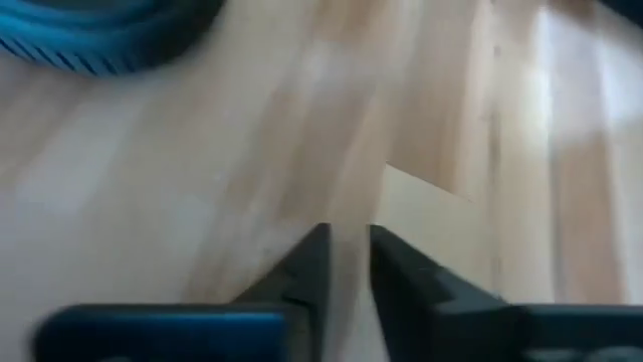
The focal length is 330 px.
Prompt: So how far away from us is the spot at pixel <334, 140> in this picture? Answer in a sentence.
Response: The distance from the camera to the spot at pixel <334, 140> is 4.5 in.

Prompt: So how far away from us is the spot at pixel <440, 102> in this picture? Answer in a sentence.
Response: The distance from the camera to the spot at pixel <440, 102> is 5.5 in.

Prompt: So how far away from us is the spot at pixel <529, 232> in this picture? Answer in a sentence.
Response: The distance from the camera to the spot at pixel <529, 232> is 5.2 in.

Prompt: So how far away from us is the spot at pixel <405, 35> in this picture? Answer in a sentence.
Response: The distance from the camera to the spot at pixel <405, 35> is 5.8 in.

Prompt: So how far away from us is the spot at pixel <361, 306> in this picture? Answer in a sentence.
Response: The distance from the camera to the spot at pixel <361, 306> is 4.0 in.

